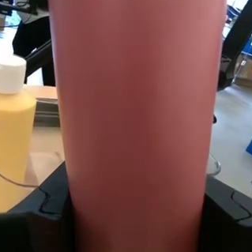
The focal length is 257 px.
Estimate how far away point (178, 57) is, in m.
0.053
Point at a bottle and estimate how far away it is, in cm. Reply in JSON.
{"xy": [137, 117], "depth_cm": 5.6}
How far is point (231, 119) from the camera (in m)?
3.480
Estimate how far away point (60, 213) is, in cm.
6.1
